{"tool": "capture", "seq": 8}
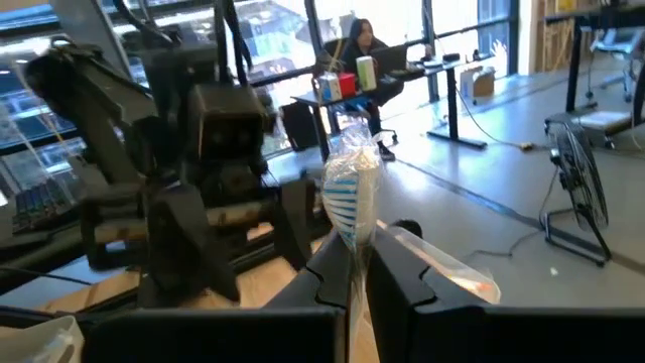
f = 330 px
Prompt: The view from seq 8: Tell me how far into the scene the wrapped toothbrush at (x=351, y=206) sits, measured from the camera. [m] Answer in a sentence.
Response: From the lens, the wrapped toothbrush at (x=351, y=206) is about 0.09 m away.

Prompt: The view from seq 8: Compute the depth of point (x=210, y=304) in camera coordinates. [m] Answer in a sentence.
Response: As far as I can tell, point (x=210, y=304) is 0.55 m from the camera.

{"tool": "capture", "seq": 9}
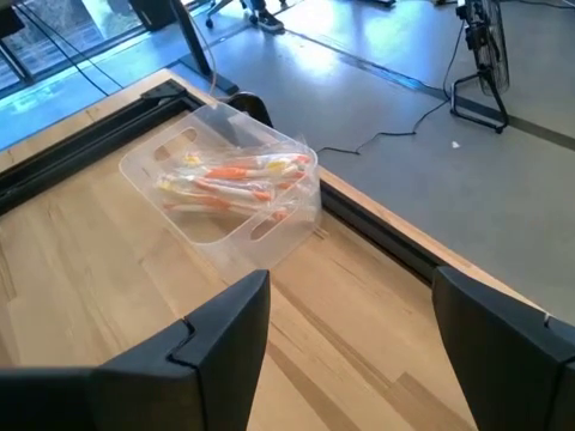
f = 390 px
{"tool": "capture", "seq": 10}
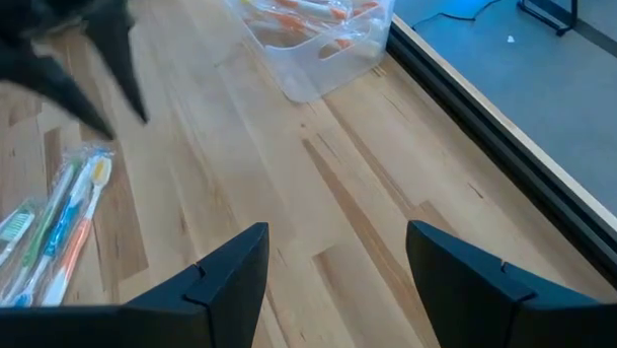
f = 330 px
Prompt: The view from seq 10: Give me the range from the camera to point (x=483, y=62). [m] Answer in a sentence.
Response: The distance from the camera to point (x=483, y=62) is 1.43 m.

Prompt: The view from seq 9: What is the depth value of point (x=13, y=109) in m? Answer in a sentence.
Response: The distance from the camera to point (x=13, y=109) is 2.93 m.

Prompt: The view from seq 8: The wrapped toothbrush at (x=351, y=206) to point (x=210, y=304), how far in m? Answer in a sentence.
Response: Going straight from the wrapped toothbrush at (x=351, y=206) to point (x=210, y=304) covers 0.55 m.

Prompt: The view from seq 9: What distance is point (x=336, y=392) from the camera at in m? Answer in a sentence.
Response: From where the picture was taken, point (x=336, y=392) is about 0.29 m away.

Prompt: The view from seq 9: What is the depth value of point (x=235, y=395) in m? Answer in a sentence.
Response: The distance from the camera to point (x=235, y=395) is 0.08 m.

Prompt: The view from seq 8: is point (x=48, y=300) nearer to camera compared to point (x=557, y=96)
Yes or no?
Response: Yes

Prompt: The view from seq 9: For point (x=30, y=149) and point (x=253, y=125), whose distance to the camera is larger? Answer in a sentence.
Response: Seen from the camera, of point (x=30, y=149) and point (x=253, y=125) the further one is point (x=30, y=149).

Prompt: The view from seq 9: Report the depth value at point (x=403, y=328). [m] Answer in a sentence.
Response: Seen from the camera, point (x=403, y=328) lies at a depth of 0.31 m.

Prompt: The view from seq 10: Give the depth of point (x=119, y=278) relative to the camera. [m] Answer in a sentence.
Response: Point (x=119, y=278) appears at a camera distance of 0.29 m.

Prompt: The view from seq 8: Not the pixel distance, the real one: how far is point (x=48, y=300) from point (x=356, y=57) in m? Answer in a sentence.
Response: Measured point to point, point (x=48, y=300) and point (x=356, y=57) are 2.40 m apart.

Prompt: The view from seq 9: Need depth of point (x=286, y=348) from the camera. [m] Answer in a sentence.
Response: The camera is separated from point (x=286, y=348) by 0.33 m.

